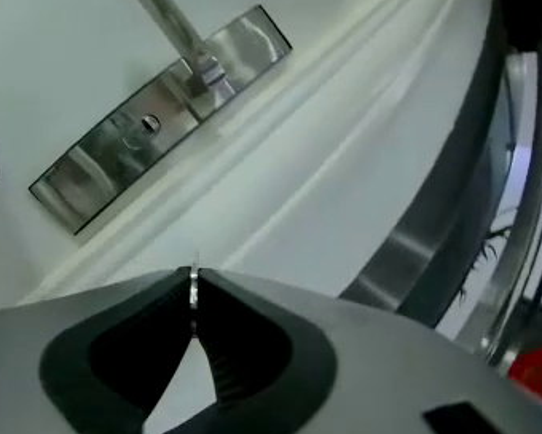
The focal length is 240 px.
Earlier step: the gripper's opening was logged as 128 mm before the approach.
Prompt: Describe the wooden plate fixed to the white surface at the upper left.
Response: The plate at the upper left isn't wooden; it looks like shiny metal.

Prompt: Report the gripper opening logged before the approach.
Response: 128 mm

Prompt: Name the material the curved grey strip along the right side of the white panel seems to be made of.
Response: It seems to be made of brushed metal.

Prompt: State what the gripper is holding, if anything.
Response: Nothing that can be seen

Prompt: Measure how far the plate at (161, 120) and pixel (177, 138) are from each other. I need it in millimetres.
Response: Approximately 23 mm

